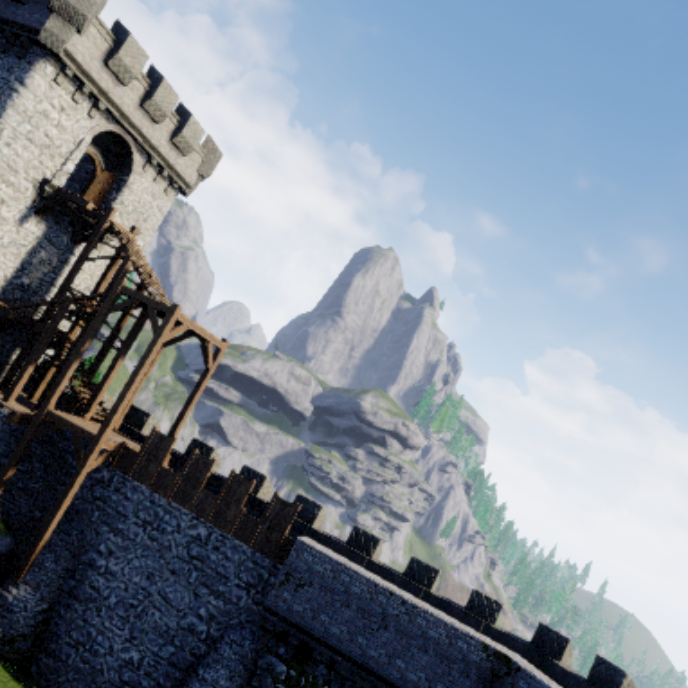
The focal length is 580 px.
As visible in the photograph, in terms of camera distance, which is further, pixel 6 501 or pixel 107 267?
pixel 107 267

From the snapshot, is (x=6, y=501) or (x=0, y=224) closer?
(x=6, y=501)

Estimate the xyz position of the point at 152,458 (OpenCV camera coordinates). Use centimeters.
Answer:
(-746, 474, 2374)

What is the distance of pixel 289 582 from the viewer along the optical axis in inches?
781

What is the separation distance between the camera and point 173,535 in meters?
22.3

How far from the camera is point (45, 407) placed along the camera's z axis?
24.6 metres

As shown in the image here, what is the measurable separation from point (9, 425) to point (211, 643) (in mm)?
12404

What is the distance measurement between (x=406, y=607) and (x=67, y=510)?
14.4 metres

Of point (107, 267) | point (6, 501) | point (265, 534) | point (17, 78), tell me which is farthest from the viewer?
point (107, 267)

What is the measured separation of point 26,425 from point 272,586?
12599 mm

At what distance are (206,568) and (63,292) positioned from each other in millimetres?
15248

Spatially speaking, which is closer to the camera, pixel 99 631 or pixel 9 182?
pixel 99 631

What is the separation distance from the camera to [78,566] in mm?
23089

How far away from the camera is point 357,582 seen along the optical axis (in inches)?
752

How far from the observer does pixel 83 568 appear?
2300cm

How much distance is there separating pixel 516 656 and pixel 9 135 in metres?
28.9

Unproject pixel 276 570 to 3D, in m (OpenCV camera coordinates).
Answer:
(-2.37, 8.34, 20.62)

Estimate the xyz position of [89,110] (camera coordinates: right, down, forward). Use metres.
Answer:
(-11.53, -10.51, 30.34)

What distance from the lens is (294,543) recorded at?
20708 millimetres

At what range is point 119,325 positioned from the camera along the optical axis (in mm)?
29622

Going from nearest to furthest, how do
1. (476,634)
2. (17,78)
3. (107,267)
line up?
(476,634) < (17,78) < (107,267)

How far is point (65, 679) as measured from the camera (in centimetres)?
2161

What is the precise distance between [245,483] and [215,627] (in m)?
5.28
